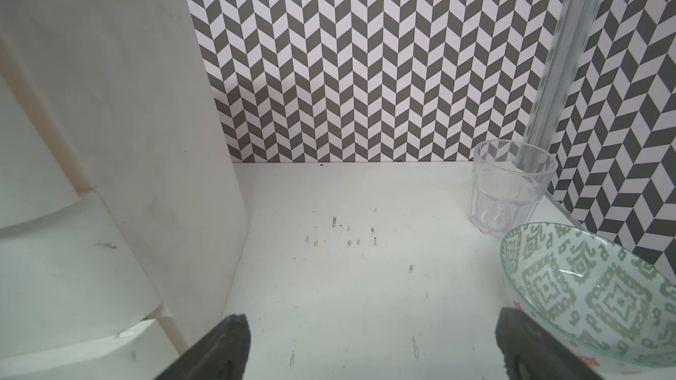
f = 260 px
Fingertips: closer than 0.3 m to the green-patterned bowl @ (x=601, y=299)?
yes
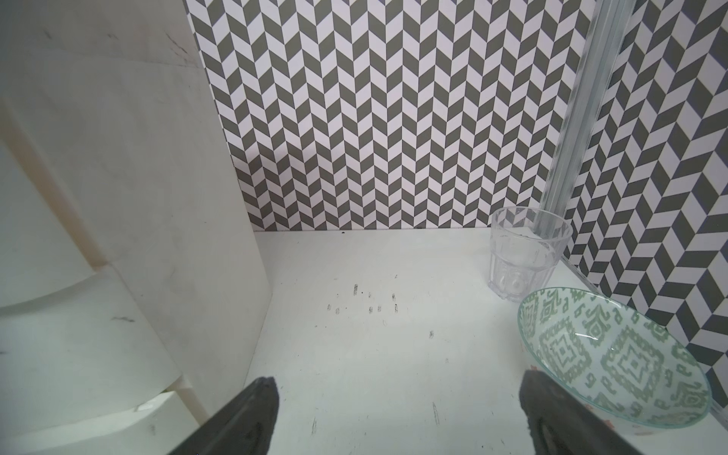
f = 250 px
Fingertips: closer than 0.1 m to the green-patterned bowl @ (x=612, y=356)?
no
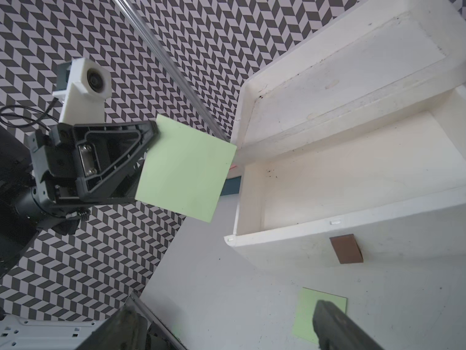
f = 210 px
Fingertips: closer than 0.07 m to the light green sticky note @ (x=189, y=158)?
no
